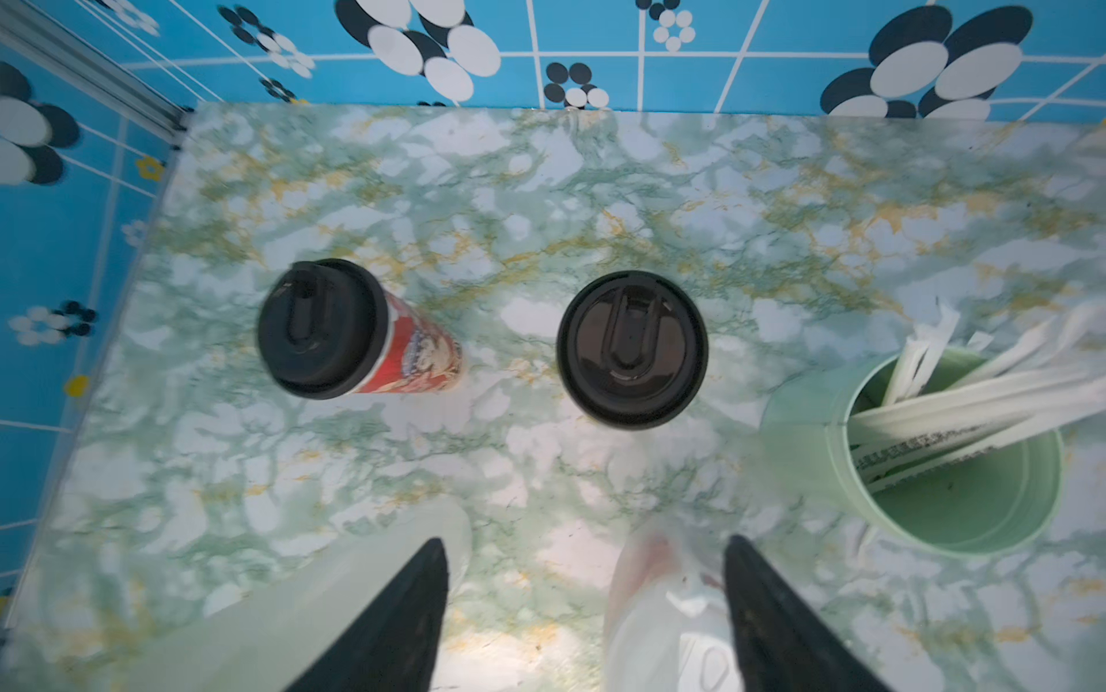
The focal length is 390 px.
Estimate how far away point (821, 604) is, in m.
0.330
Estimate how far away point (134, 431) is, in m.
0.439
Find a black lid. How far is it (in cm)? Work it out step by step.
Position in the image: (631, 337)
Endpoints: (557, 350), (707, 350)
Span in pixels = 707 - 557 = 150 px
True span ≈ 8.4 cm
Distance from the camera = focal length × true span / span in pixels = 390 × 8.4 / 150 = 21.8 cm
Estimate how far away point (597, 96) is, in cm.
43.8
